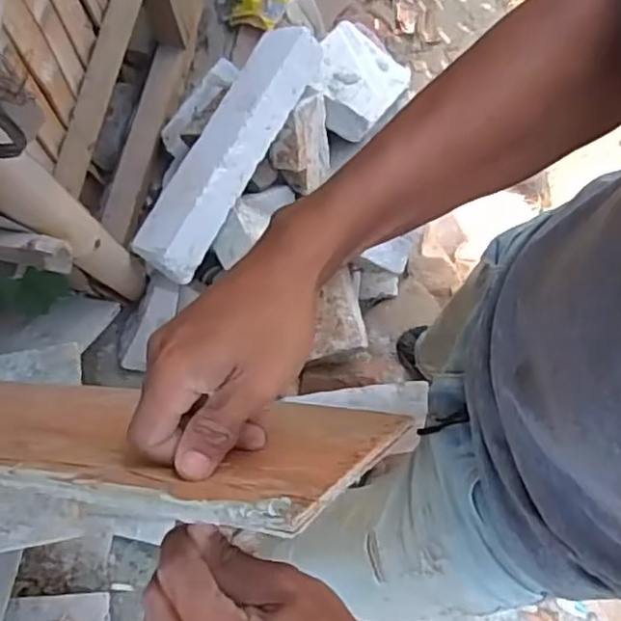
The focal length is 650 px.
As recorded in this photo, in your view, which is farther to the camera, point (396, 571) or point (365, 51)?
point (365, 51)

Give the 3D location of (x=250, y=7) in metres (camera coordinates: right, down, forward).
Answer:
(-0.142, -0.716, 1.533)

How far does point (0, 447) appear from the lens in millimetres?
402

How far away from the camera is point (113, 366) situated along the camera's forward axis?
1.289m

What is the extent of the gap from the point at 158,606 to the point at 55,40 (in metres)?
0.716

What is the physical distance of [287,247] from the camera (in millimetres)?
344

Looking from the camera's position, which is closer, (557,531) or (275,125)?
(557,531)

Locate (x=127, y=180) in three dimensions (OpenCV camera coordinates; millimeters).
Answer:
(-370, -262, 1313)

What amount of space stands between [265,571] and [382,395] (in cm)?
77.3

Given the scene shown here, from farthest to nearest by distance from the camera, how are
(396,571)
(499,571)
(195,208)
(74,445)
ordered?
(195,208), (396,571), (499,571), (74,445)

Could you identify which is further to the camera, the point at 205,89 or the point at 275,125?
the point at 205,89

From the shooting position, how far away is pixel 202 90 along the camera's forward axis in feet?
4.331

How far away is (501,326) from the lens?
45.8cm

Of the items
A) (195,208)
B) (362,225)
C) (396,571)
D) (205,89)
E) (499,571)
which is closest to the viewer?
(362,225)

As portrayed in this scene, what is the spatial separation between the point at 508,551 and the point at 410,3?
1.518 metres

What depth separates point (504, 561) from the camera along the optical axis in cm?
51.8

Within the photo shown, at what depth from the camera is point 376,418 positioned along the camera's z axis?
508mm

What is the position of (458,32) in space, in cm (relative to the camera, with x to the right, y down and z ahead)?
(38.1, -71.7, 167.2)

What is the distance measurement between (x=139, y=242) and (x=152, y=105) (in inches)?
17.39

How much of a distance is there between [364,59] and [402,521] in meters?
1.049

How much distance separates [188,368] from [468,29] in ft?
5.295

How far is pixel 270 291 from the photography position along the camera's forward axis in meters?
0.339

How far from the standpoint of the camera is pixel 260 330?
1.105 feet
